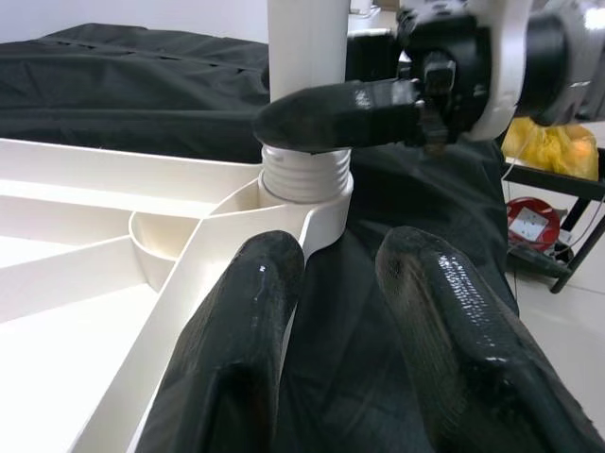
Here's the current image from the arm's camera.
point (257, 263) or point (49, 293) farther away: point (49, 293)
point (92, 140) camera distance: 296 mm
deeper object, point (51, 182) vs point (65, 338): point (51, 182)
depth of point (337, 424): 157 mm
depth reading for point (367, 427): 156 mm
